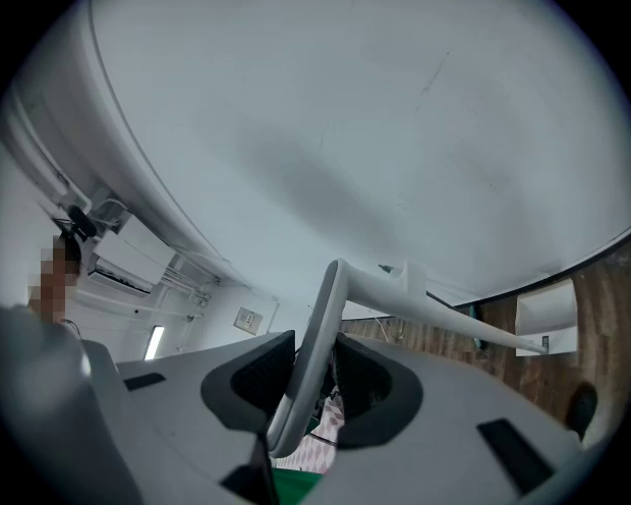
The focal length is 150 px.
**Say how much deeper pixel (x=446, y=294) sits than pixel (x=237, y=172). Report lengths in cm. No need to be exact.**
23 centimeters

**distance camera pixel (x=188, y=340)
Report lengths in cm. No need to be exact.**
249 centimeters

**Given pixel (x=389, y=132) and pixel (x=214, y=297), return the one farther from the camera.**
pixel (x=214, y=297)

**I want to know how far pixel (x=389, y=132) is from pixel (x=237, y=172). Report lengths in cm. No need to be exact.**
49 centimeters

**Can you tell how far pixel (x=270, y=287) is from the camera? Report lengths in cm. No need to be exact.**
221 centimeters

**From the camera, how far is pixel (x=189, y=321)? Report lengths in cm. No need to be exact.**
236 centimeters

